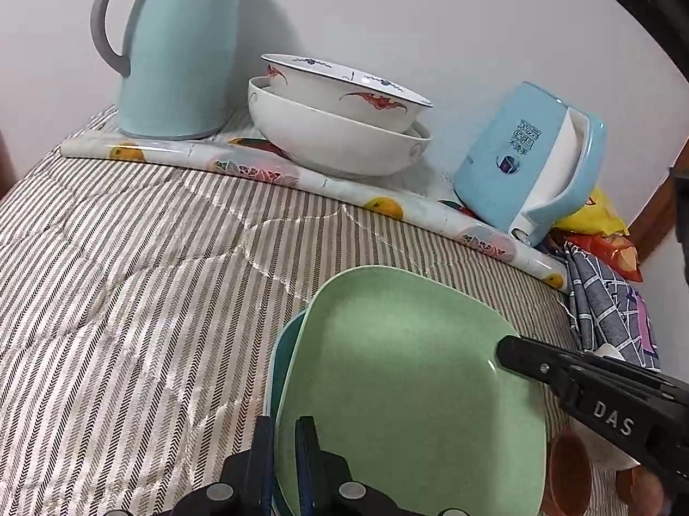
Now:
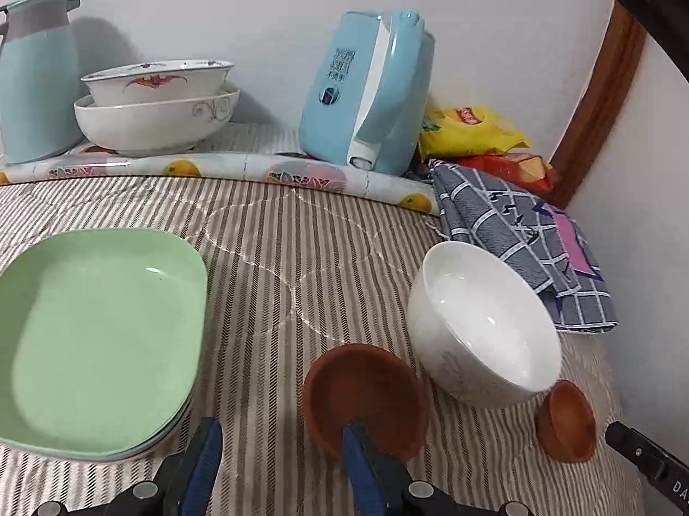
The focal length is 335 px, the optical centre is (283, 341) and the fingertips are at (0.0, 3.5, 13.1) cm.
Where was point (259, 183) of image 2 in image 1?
[449, 240]
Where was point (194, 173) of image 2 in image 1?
[397, 215]
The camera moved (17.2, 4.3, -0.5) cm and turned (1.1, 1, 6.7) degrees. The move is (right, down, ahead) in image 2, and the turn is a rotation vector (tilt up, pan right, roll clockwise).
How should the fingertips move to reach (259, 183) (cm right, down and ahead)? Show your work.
Match in image 1: (449, 240)
Lens distortion: too large to triangulate
Depth ≈ 30.8 cm
Right of the camera ≈ -2.3 cm
Down from the camera ≈ -15.8 cm
Offset = (right, down, depth) - fingertips = (-2.3, -15.8, 30.8) - (0.0, 3.5, 13.1) = (-2.3, -19.3, 17.7) cm
Between the fingers? no
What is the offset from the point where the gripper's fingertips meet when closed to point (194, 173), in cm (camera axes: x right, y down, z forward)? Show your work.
Match in image 1: (397, 215)
Lens distortion: too large to triangulate
Depth ≈ 28.9 cm
Right of the camera ≈ -8.6 cm
Down from the camera ≈ -16.4 cm
Offset = (right, down, depth) - fingertips = (-8.6, -16.4, 28.9) - (0.0, 3.5, 13.1) = (-8.6, -19.9, 15.8) cm
Between the fingers? no
